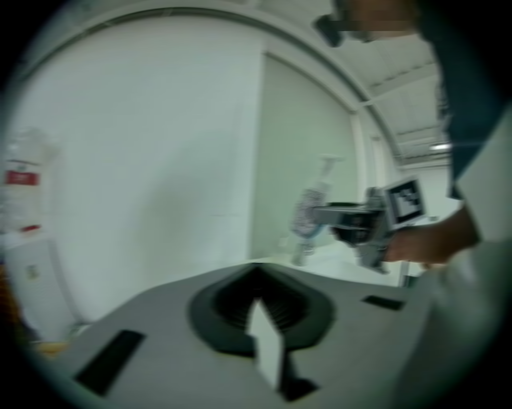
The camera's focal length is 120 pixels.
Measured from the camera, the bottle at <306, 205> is 23.6 cm away.
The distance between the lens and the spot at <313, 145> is 83.6 cm.
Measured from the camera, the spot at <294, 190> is 74.6 cm away.
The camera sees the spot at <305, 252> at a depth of 52.1 cm.
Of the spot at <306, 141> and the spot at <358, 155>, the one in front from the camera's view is the spot at <306, 141>.
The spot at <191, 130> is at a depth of 37.4 cm.
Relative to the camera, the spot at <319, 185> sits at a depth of 22.1 cm.
